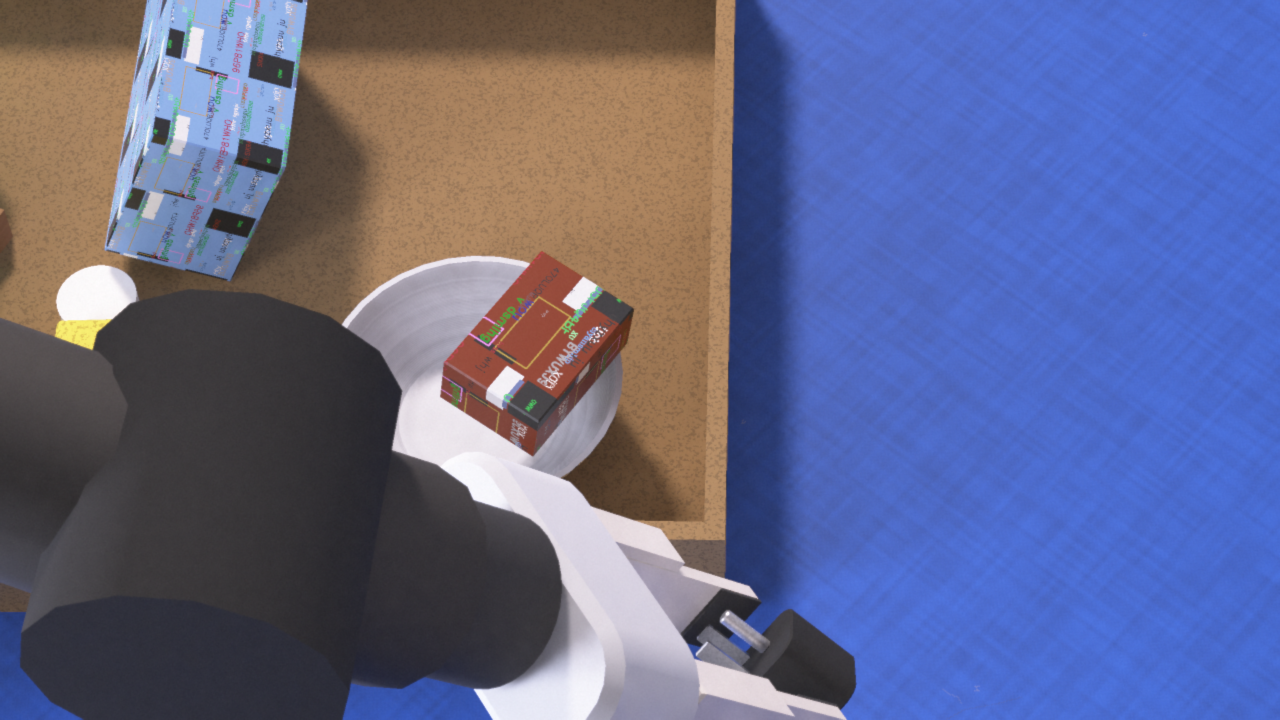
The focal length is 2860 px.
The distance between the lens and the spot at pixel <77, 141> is 4.8 feet.
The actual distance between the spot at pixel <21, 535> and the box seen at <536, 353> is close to 1.9 feet.
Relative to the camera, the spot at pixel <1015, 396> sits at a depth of 4.5 feet.
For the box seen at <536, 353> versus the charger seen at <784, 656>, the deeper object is the box.
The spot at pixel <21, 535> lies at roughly 2.3 feet from the camera.
